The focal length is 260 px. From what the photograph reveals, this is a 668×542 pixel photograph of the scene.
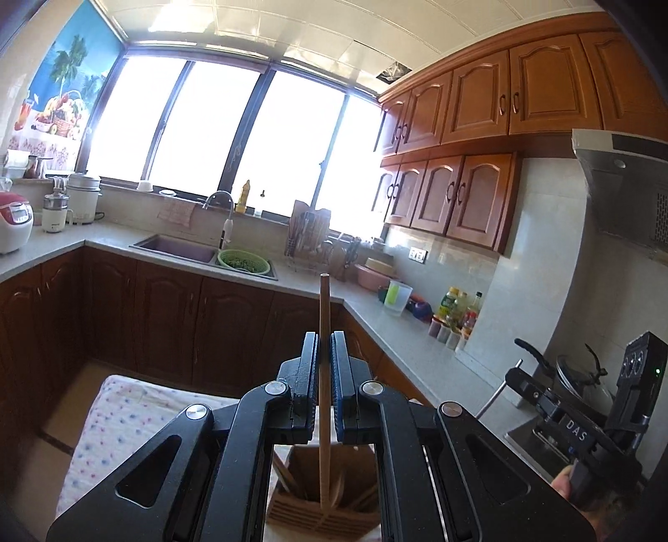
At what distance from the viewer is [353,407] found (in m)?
0.072

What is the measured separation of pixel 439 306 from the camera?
4.450 ft

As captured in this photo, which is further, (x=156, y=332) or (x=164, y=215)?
(x=164, y=215)

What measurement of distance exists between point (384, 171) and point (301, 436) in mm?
1917

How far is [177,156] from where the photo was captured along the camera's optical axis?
153.6cm

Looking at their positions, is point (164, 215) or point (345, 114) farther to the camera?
point (345, 114)

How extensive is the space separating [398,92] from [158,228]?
74.84 inches

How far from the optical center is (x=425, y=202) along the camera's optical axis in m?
1.268

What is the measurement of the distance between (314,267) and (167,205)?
3.499 ft

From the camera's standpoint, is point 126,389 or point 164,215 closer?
point 126,389

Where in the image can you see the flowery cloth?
[120,421]

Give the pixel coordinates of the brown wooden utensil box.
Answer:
(324,506)

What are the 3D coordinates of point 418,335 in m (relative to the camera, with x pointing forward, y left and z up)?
(1.074, -0.434, -0.278)

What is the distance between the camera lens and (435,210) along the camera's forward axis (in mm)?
1173

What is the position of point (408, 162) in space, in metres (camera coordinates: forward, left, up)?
(1.456, -0.549, 0.704)

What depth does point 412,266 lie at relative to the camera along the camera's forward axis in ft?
5.607

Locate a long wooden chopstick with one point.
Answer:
[324, 317]

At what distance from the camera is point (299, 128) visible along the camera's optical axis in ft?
5.655

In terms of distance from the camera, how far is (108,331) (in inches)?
40.49

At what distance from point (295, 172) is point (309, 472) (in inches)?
72.89
